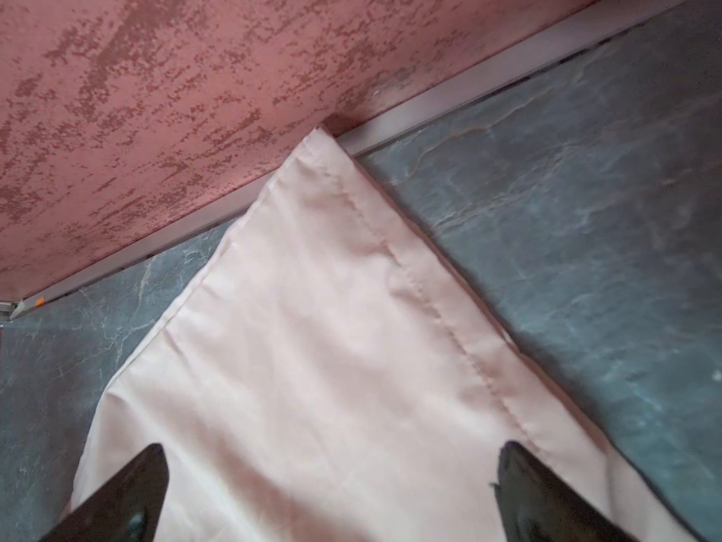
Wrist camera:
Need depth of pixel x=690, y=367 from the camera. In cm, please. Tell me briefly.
Approximately 14.3 centimetres.
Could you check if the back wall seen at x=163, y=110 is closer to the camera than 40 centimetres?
Yes.
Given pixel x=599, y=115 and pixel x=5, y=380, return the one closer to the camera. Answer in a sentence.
Pretty sure it's pixel x=599, y=115.
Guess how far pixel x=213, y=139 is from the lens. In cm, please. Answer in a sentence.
The depth is 23.6 centimetres.
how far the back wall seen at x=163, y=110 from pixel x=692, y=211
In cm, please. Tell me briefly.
Around 27.1 centimetres.
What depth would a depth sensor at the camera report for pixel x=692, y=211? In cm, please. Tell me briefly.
Looks like 15.0 centimetres.
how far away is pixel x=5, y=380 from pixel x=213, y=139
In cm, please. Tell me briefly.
roughly 56.4 centimetres
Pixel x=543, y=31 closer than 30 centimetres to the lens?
Yes.
